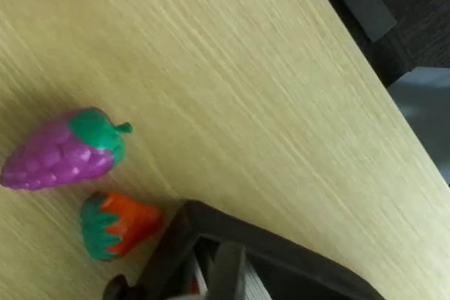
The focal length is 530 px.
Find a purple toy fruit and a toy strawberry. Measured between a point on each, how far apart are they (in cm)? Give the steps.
Purple toy fruit: pixel (73, 151), depth ~ 29.7 cm
Toy strawberry: pixel (121, 221), depth ~ 31.8 cm
Difference across the image ~ 4.5 cm
Depth difference = 31.8 - 29.7 = 2.1 cm
Straight-line distance = sqrt(difference across the image**2 + depth difference**2) = sqrt(4.5**2 + 2.1**2) = 5.0 cm
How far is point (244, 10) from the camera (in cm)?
34.3
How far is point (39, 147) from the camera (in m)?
0.299
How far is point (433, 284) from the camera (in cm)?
43.8
